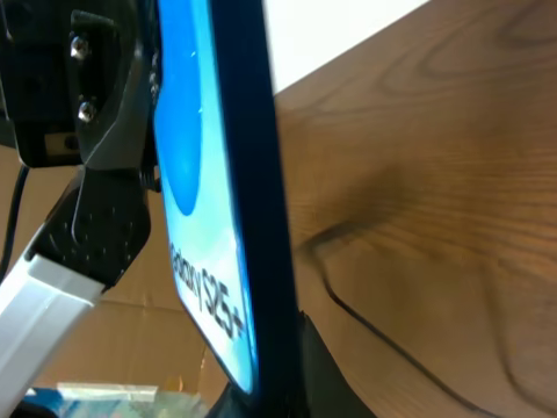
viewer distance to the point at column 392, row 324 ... 17.2 in
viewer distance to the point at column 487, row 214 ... 14.3 in
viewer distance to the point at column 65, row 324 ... 9.3 in
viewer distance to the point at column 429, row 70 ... 19.0 in
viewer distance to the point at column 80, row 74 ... 5.1 in
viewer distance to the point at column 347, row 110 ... 25.3 in
